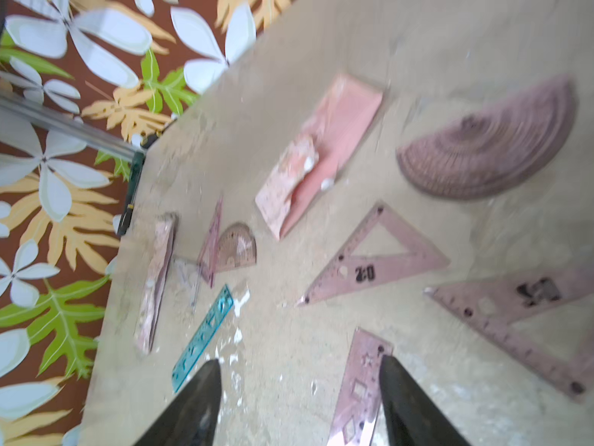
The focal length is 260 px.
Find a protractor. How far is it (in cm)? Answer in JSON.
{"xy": [487, 145], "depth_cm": 16.5}
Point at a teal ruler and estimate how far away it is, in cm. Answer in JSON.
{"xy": [207, 331], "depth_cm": 32.5}
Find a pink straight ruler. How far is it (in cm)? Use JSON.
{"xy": [361, 380], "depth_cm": 18.4}
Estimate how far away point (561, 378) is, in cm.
12.2
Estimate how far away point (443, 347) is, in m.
0.156
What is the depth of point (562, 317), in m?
0.127
